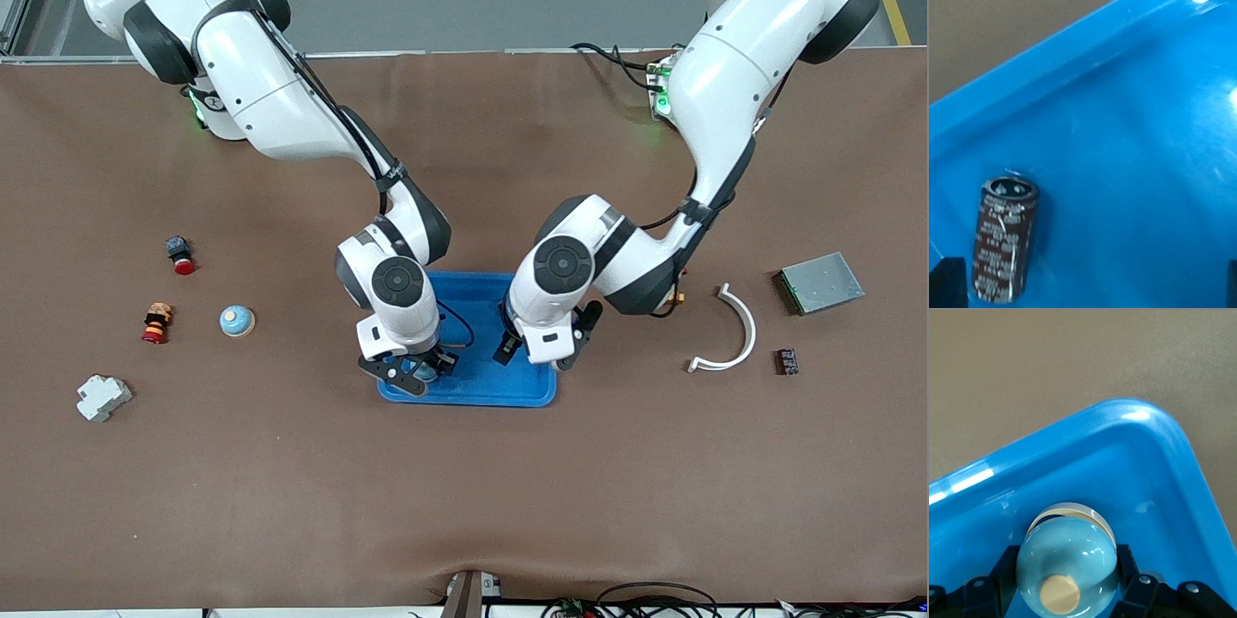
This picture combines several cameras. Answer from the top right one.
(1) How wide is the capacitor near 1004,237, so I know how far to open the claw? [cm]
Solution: 2.8 cm.
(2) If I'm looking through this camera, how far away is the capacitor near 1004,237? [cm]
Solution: 22.4 cm.
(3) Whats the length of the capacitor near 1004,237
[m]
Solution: 0.068 m.
